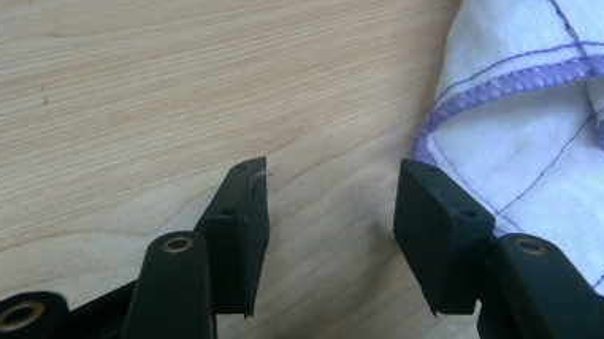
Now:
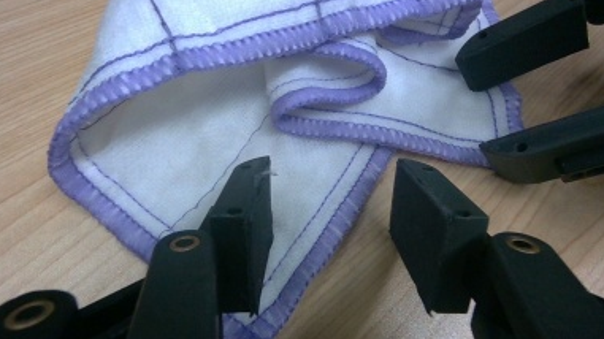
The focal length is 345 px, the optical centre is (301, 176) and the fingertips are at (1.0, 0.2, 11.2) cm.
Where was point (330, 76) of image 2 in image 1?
out of view
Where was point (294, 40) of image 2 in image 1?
out of view
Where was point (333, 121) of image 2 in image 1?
out of view
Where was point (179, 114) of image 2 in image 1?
[506, 112]
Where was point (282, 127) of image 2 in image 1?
out of view
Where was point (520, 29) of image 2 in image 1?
out of view
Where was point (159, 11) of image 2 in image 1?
[563, 16]
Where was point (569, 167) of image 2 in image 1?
out of view
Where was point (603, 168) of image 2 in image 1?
out of view
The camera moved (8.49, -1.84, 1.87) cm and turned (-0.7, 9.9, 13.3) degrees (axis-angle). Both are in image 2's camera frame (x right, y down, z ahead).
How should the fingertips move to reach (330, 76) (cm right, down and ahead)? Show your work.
Same point in image 1: out of view, so can't triangulate
Depth by eye ~ 11.5 cm
Right of the camera = (x - centre x) * depth / focal length = (330 - 301) * 11.5 / 345 = 1.0 cm
Down from the camera = (y - centre y) * depth / focal length = (76 - 176) * 11.5 / 345 = -3.3 cm
Offset = (right, down, depth) - fingertips = (1.0, -3.3, 11.5) - (1.0, 0.2, 11.2) = (0.0, -3.5, 0.3) cm
Between the fingers? no
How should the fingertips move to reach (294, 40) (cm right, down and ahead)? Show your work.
Same point in image 1: out of view, so can't triangulate
Depth by eye ~ 10.0 cm
Right of the camera = (x - centre x) * depth / focal length = (294 - 301) * 10.0 / 345 = -0.2 cm
Down from the camera = (y - centre y) * depth / focal length = (40 - 176) * 10.0 / 345 = -3.9 cm
Offset = (right, down, depth) - fingertips = (-0.2, -3.9, 10.0) - (1.0, 0.2, 11.2) = (-1.2, -4.1, -1.2) cm
Between the fingers? no
